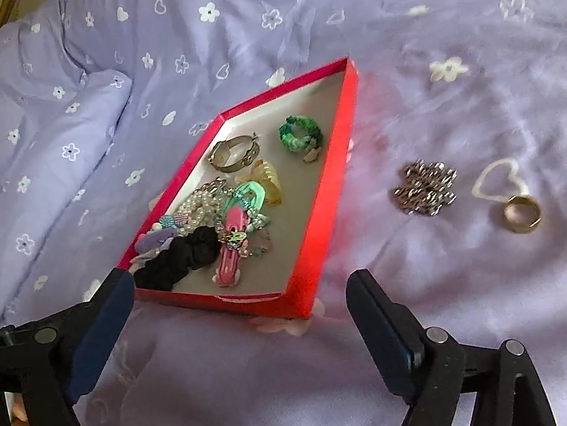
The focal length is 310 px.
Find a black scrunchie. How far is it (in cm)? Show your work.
Pixel: (180, 262)
Endpoints: (167, 245), (187, 275)
Size in the image = √((187 − 167)² + (275 − 245)²) = 36 px
Physical size ≈ 3.1 cm
Distance from the camera = focal length × physical size / size in the image = 310 × 3.1 / 36 = 26.7 cm
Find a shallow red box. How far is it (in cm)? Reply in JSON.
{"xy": [326, 194], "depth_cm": 18.7}
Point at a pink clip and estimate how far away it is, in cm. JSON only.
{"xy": [231, 254], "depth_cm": 21.5}
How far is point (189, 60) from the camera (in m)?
0.64
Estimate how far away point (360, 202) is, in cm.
19.4
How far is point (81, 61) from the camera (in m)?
0.84
